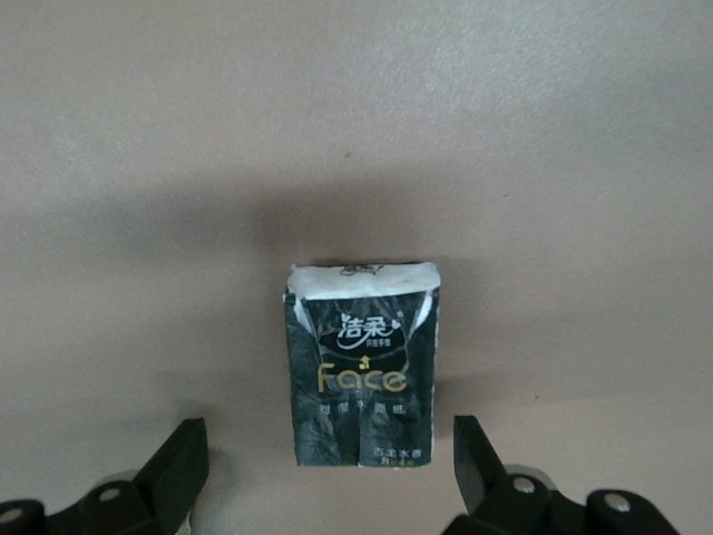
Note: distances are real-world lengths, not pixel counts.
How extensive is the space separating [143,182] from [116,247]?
0.095 feet

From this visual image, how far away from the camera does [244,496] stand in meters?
0.199

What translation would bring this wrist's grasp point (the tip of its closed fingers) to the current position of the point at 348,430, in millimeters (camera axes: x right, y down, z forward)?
(7, -2, -10)

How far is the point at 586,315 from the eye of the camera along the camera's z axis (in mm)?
168

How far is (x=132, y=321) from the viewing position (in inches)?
6.92

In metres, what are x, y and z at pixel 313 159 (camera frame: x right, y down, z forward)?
(-0.016, -0.039, 0.155)

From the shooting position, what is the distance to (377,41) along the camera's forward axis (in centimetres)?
14.3

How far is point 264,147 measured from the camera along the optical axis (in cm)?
15.4

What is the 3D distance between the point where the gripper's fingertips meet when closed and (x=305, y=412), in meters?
0.016

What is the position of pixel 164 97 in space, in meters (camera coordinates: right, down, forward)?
(-0.069, -0.060, 0.151)

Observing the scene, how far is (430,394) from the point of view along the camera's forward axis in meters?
0.149

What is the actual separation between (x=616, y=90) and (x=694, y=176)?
4.3 cm

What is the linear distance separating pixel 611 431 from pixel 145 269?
20.4 centimetres

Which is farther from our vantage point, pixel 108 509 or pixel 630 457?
pixel 630 457

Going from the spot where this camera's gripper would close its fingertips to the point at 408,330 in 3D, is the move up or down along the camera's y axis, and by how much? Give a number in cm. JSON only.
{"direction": "up", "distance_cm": 4.0}

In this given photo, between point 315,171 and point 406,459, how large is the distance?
0.359 feet

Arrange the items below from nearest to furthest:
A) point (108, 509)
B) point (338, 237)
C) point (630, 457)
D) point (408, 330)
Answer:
point (108, 509), point (408, 330), point (338, 237), point (630, 457)

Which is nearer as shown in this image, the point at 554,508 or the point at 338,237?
the point at 554,508

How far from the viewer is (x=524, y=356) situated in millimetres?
173

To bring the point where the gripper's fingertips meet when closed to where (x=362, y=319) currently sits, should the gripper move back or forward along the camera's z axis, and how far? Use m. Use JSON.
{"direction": "back", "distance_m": 0.023}

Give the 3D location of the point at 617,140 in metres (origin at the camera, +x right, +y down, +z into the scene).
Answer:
(0.090, -0.045, 0.149)

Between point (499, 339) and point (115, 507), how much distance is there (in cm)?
13.7

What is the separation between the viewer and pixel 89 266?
0.557ft

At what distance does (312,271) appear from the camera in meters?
0.154

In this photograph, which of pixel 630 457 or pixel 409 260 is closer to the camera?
pixel 409 260

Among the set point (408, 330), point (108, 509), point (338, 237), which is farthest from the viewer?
point (338, 237)

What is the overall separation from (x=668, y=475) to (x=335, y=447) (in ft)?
0.488
